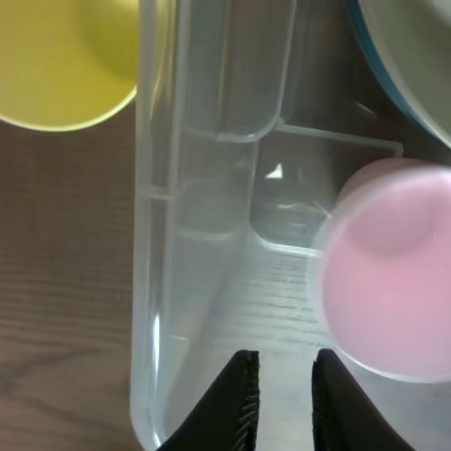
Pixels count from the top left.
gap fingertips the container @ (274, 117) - 0.146 m
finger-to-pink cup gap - 0.132 m
